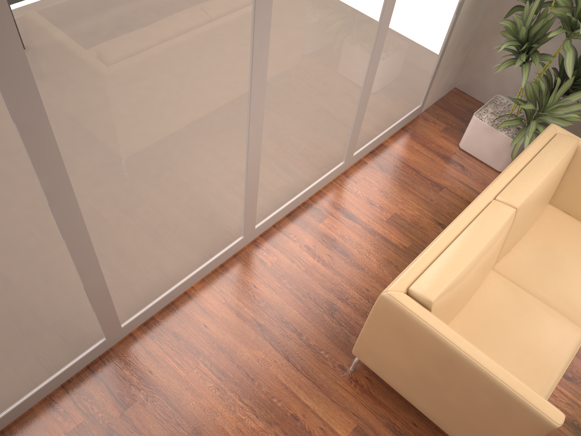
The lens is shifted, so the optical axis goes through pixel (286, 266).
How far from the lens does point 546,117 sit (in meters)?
3.44

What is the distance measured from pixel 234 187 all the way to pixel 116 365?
1.16 meters

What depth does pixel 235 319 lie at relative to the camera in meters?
2.95

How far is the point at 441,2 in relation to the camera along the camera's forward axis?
10.6ft

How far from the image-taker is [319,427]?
263 centimetres

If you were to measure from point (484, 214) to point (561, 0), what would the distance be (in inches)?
56.6

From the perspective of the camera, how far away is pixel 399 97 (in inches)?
145

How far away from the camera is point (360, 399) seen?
274cm

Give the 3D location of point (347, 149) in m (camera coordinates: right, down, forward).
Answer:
(0.43, -0.83, 3.54)

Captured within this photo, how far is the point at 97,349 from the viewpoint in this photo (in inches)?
105

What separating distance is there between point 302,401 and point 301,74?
1.70 meters

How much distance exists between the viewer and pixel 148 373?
270cm

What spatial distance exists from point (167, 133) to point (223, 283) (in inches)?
48.4

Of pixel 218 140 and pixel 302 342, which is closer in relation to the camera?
pixel 218 140

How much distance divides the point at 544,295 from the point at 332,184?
161cm

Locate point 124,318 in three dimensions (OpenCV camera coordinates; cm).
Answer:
(-87, 28, 268)

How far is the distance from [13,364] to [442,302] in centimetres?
192

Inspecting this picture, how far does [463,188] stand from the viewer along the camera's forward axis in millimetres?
3789

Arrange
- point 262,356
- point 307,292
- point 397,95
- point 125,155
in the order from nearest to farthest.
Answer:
1. point 125,155
2. point 262,356
3. point 307,292
4. point 397,95

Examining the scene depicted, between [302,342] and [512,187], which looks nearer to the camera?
[512,187]

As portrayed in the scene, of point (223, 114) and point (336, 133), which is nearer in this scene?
point (223, 114)

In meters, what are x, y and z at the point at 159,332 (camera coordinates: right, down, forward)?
(-0.72, 0.37, 2.85)

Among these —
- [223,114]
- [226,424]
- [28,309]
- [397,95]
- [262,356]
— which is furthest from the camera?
[397,95]
